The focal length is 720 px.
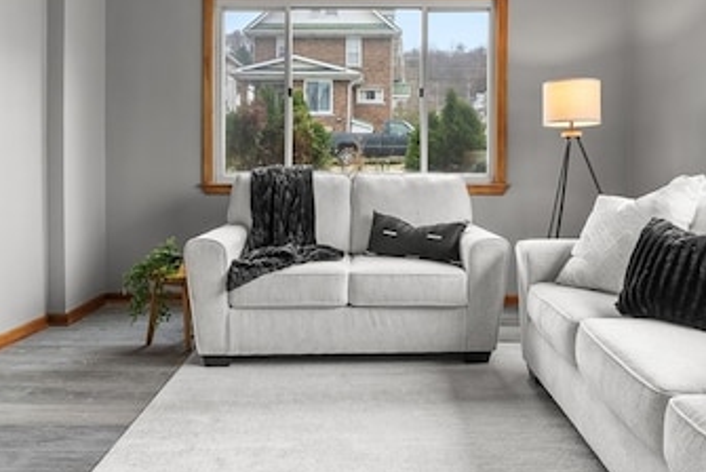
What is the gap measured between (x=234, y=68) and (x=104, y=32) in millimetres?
927

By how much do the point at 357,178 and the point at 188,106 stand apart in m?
1.44

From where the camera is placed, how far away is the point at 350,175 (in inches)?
173

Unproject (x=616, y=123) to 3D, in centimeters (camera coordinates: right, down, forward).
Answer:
(184, -79, 495)

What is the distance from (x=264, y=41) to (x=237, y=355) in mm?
2432

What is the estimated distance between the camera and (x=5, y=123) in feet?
13.0

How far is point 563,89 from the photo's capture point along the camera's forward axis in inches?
162

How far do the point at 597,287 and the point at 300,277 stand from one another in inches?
55.4

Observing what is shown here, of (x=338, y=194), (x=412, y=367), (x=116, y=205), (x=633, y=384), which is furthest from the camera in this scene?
(x=116, y=205)

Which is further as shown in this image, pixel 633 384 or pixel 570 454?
pixel 570 454

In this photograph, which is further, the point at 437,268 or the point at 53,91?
the point at 53,91

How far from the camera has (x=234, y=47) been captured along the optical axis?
16.6ft

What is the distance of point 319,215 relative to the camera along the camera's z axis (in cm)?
428

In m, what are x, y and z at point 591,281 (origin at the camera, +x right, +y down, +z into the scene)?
(0.99, 0.18, 3.01)

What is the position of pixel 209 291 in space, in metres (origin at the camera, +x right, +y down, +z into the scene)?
(-0.69, 0.26, 3.56)

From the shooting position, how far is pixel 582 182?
5.00 metres

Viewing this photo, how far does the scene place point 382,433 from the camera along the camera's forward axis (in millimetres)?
2721

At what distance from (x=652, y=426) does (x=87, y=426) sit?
80.2 inches

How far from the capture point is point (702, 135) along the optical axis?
389cm

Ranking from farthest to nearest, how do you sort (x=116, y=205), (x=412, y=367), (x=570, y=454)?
(x=116, y=205) > (x=412, y=367) > (x=570, y=454)

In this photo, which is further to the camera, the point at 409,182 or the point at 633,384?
the point at 409,182

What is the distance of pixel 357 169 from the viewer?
5.09 metres

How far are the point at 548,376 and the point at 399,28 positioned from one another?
9.58 feet
